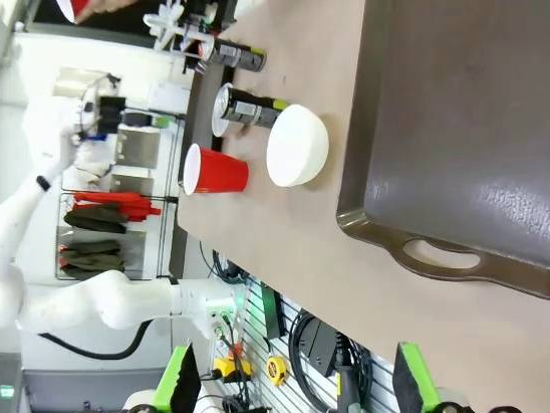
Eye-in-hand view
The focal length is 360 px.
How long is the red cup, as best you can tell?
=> 130 millimetres.
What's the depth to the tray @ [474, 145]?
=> 292 millimetres.
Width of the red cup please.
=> 77 millimetres.
